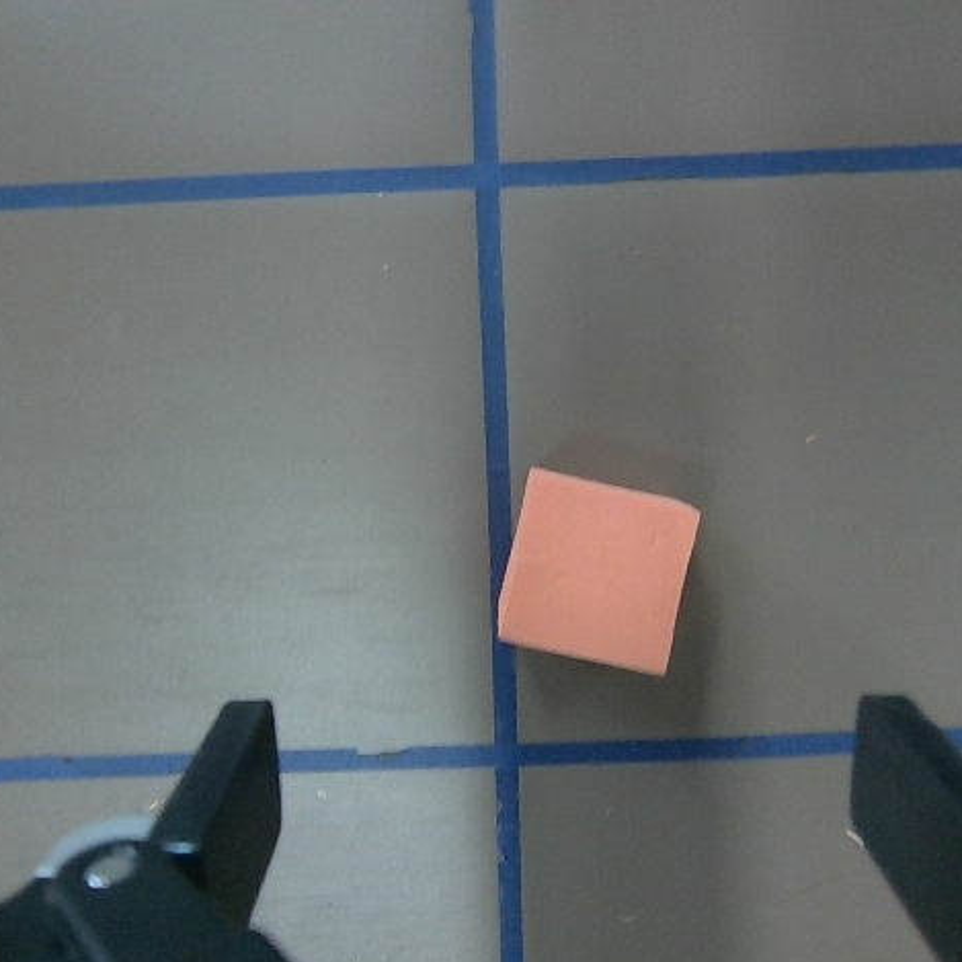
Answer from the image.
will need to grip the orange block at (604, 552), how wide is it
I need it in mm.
My estimate is 61 millimeters.
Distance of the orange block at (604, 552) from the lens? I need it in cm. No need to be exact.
I'd estimate 34 centimeters.
